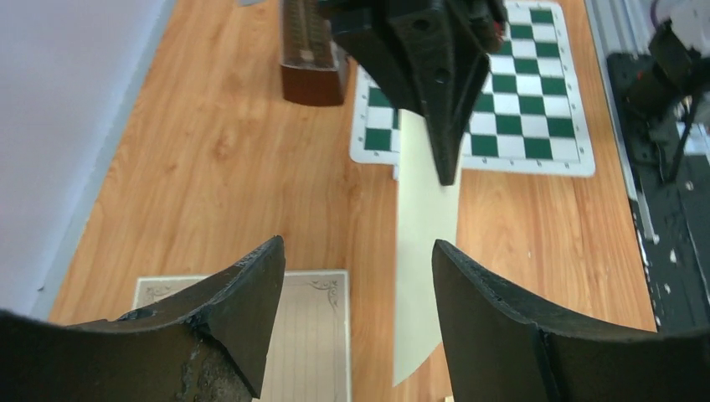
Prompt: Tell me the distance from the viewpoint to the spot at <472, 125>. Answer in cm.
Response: It's 51.8cm away.

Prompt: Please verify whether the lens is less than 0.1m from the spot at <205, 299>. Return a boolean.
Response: True

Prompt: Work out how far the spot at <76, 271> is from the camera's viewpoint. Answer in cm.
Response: That's 44.0cm.

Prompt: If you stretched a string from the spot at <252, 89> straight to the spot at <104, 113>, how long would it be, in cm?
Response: The distance is about 21.7cm.

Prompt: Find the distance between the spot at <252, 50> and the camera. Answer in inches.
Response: Depth: 22.8in.

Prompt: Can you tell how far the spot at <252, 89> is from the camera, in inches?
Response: Around 21.6in.

